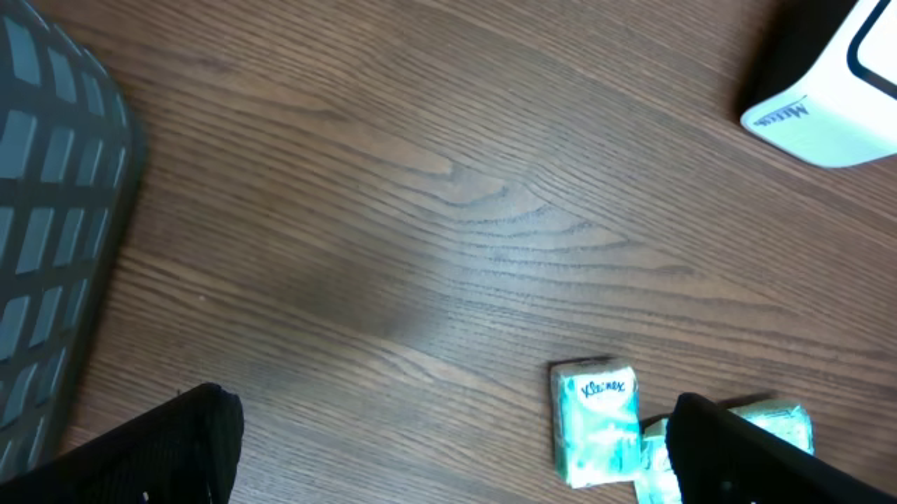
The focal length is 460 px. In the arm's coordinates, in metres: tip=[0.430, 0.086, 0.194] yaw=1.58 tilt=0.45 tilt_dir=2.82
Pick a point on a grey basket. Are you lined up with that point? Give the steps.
Grey basket: at (70, 132)
Spot straight below the gripper: (401, 295)
Offset right in the picture ~ -0.137 m
Offset up in the picture ~ 0.078 m
Picture right, in the arm's axes = (cos(yaw), sin(yaw)) = (cos(1.58), sin(1.58)) = (-0.009, 1.000)
Picture up, in the arm's axes = (-sin(yaw), cos(yaw)) = (-1.000, -0.009)
Move = offset right * picture right + offset up * picture up = -0.137 * (-0.009, 1.000) + 0.078 * (-1.000, -0.009) = (-0.077, -0.138) m
New position = tip + move = (0.430, 0.086) + (-0.077, -0.138) = (0.353, -0.052) m
Length of the move = sqrt((-0.077)**2 + (-0.138)**2) = 0.158 m
Lined up (within 0.02 m)? 0.158 >= 0.02, so no
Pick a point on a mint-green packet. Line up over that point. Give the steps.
Mint-green packet: at (593, 384)
Spot straight below the gripper: (401, 295)
Offset right in the picture ~ 0.120 m
Offset up in the picture ~ -0.053 m
Picture right, in the arm's axes = (cos(yaw), sin(yaw)) = (cos(1.58), sin(1.58)) = (-0.009, 1.000)
Picture up, in the arm's axes = (-sin(yaw), cos(yaw)) = (-1.000, -0.009)
Move = offset right * picture right + offset up * picture up = 0.120 * (-0.009, 1.000) + (-0.053) * (-1.000, -0.009) = (0.052, 0.120) m
New position = tip + move = (0.430, 0.086) + (0.052, 0.120) = (0.482, 0.206) m
Length of the move = sqrt(0.052**2 + 0.120**2) = 0.131 m
Lined up before moving (within 0.02 m)? 0.131 >= 0.02, so no
